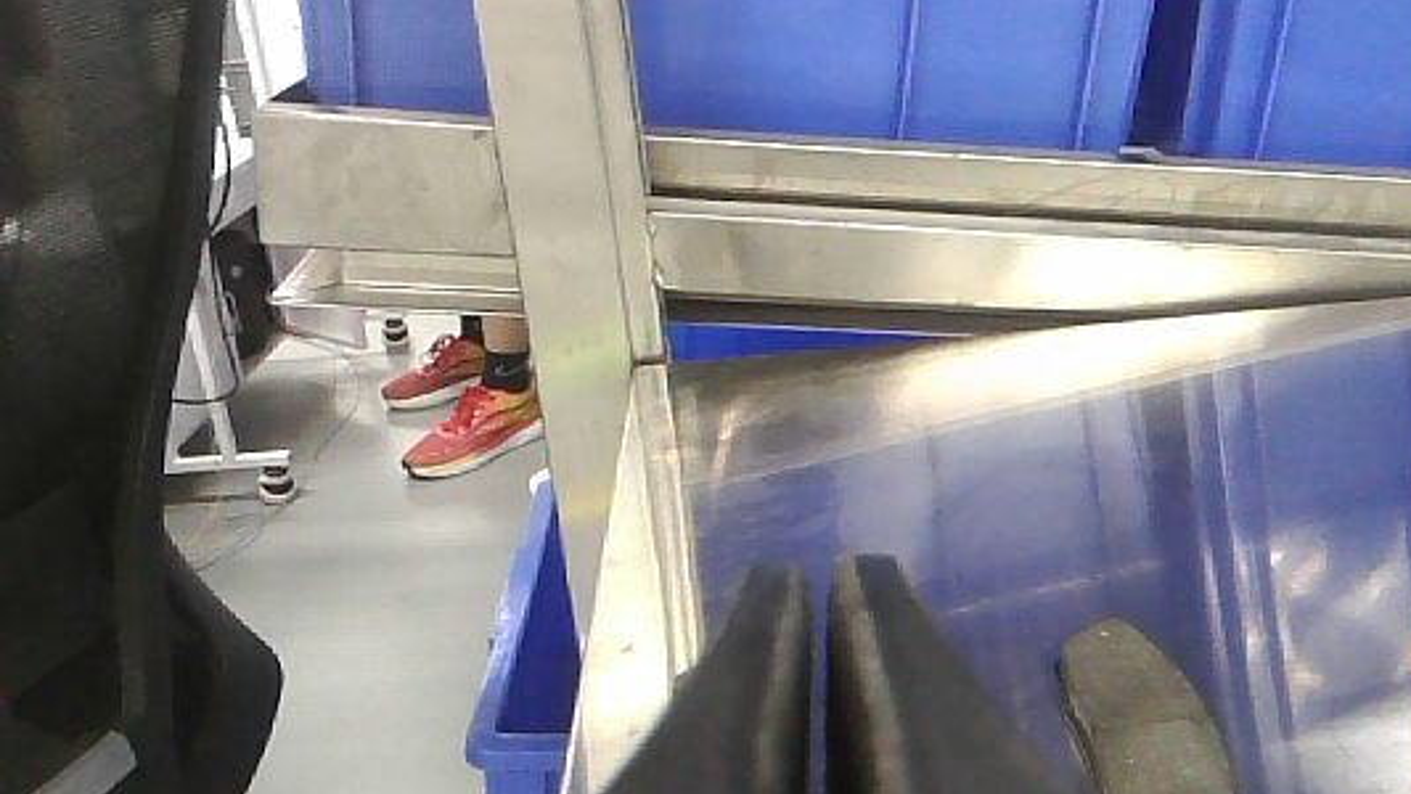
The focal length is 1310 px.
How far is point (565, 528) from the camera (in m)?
0.661
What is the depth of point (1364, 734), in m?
0.357
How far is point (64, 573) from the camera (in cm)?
77.7
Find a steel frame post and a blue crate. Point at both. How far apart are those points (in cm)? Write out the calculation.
Steel frame post: pixel (570, 141), depth ≈ 59.9 cm
Blue crate: pixel (525, 670), depth ≈ 88.9 cm
Difference in the image plane ≈ 33.0 cm
Depth difference = 88.9 − 59.9 = 29.0 cm
Straight-line distance = √(difference in the image plane² + depth difference²) = √(33.0² + 29.0²) = 43.9 cm
